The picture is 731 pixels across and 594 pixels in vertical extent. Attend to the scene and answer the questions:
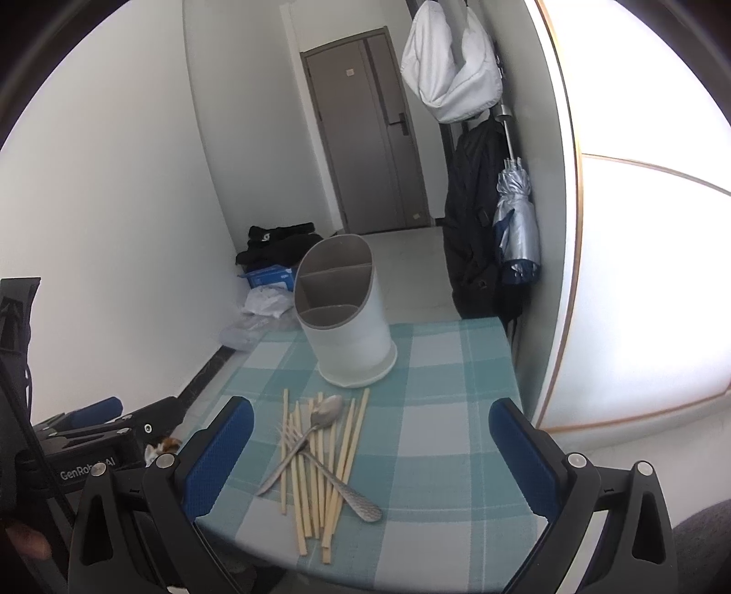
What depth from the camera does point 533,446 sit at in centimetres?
6.8

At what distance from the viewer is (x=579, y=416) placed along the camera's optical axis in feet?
1.516

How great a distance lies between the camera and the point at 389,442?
0.282 metres

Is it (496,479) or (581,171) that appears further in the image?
(581,171)

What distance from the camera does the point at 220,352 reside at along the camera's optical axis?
4.011 ft

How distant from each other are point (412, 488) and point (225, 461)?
209 mm

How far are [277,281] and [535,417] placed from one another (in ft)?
4.378

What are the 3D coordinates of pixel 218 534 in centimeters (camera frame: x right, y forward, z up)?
(-16.3, 19.5, -22.8)

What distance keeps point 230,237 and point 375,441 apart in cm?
139.8

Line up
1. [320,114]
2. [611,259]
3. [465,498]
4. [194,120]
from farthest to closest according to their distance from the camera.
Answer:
[320,114]
[194,120]
[611,259]
[465,498]

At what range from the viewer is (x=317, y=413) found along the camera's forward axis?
0.325m

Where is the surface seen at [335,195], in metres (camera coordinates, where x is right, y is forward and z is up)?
(-0.371, 2.510, 1.163)

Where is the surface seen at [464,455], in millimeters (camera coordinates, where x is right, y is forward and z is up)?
(90, 244, -136)

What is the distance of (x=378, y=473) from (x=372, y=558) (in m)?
0.092

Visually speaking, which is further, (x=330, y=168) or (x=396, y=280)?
(x=330, y=168)

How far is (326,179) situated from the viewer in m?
2.411

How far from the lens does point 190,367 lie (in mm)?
1054

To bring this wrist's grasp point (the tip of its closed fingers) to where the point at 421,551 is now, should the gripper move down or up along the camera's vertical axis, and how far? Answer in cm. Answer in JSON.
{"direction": "down", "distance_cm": 15.6}

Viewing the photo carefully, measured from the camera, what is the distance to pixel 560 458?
0.199 feet

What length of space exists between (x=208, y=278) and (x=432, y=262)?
132.8 centimetres

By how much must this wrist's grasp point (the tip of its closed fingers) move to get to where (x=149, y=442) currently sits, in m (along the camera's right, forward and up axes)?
(-0.114, -0.032, -0.027)

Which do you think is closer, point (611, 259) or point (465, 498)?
point (465, 498)

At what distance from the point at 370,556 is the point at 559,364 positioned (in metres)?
0.416

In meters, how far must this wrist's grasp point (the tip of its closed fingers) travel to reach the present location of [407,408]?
0.206

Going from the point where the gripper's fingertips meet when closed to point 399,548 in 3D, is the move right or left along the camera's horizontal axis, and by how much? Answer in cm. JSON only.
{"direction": "right", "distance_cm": 2.0}

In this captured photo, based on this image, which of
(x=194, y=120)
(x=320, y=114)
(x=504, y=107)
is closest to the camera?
(x=504, y=107)

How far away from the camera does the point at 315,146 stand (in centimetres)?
222.8
